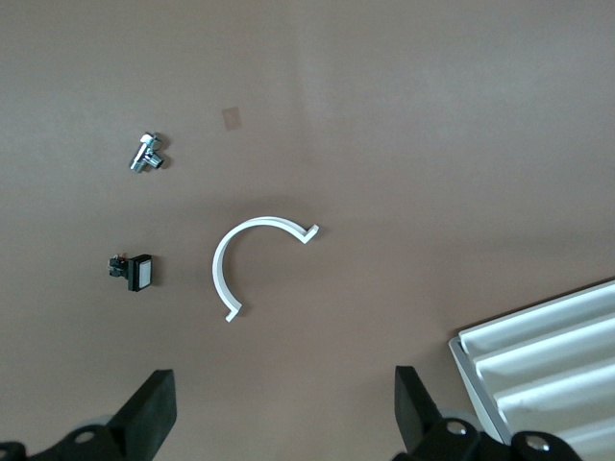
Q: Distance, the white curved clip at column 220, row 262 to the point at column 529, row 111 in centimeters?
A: 47.4 centimetres
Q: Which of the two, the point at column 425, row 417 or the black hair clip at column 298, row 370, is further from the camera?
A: I'd need a view that shows the black hair clip, and this one doesn't.
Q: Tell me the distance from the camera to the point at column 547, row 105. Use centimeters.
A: 48.2 centimetres
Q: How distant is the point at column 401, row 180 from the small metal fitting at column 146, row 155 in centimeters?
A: 35.8 centimetres
